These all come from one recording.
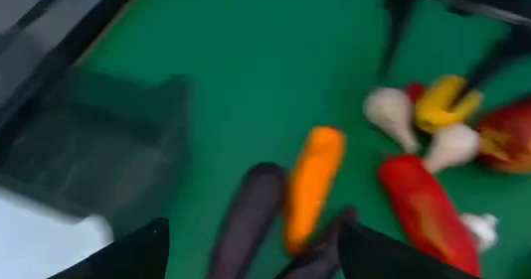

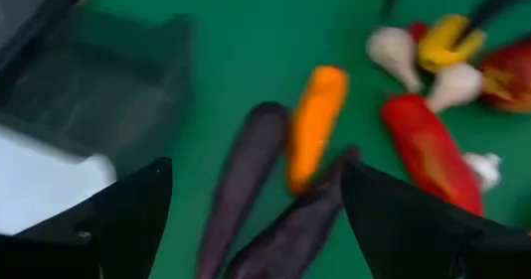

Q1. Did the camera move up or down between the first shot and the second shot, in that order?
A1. down

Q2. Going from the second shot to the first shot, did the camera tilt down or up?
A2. up

